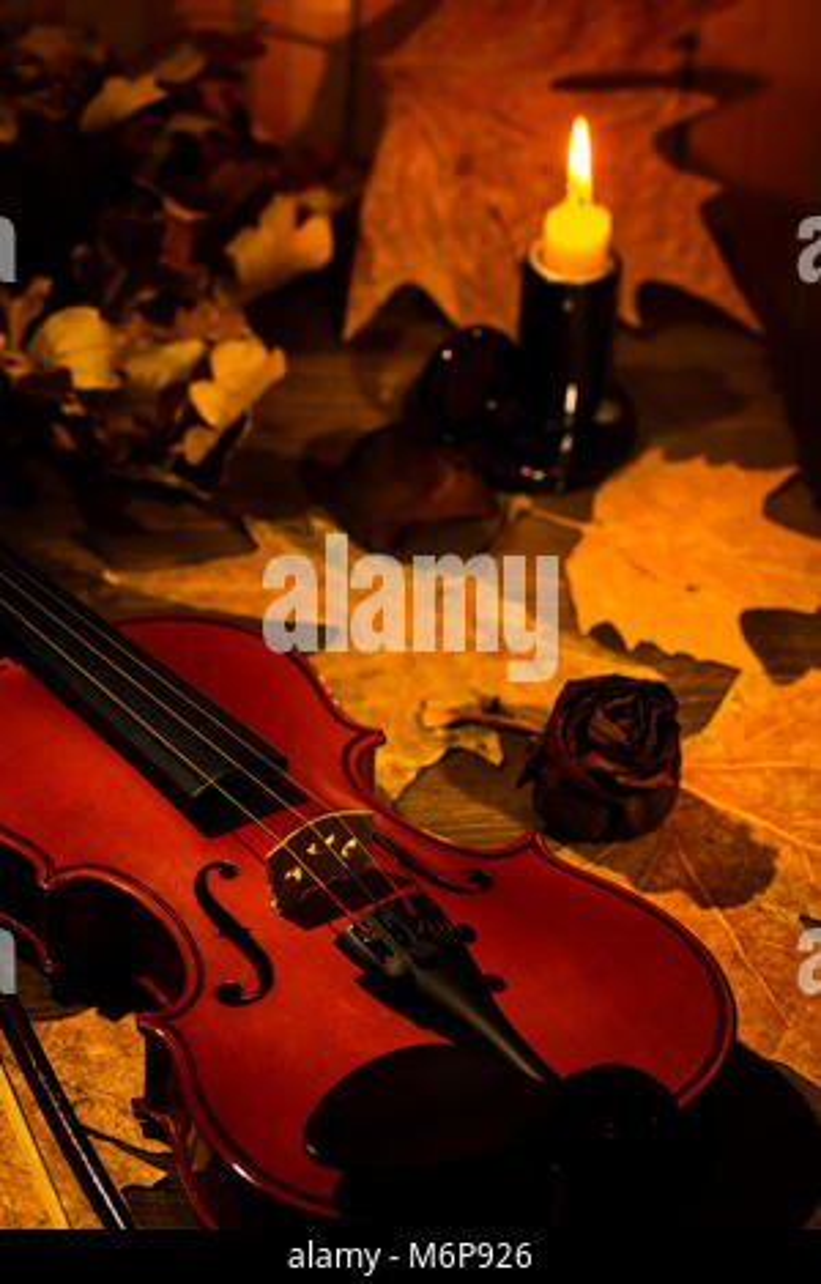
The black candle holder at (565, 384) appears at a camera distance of 42.9 inches.
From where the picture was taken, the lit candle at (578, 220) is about 42.2 inches away.
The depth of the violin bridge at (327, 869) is 33.8 inches.
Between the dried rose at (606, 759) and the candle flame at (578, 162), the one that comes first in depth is the dried rose.
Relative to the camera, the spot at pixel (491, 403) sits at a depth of 41.5 inches.
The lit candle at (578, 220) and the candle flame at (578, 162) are 0.9 inches apart.
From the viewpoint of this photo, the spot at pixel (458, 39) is 45.6 inches away.
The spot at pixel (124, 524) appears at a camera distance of 42.4 inches.
